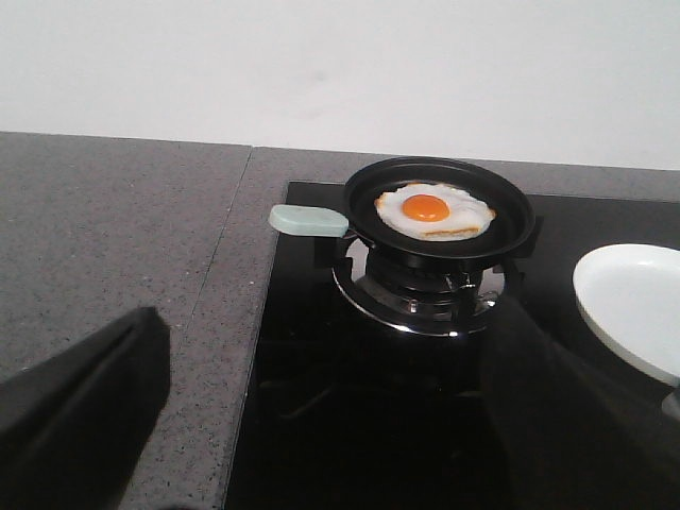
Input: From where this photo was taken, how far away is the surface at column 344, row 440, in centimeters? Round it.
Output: Roughly 36 cm
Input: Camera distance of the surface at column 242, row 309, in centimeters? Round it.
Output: Roughly 46 cm
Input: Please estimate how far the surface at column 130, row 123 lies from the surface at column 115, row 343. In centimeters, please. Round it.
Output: Roughly 69 cm
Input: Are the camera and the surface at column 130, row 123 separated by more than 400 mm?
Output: Yep
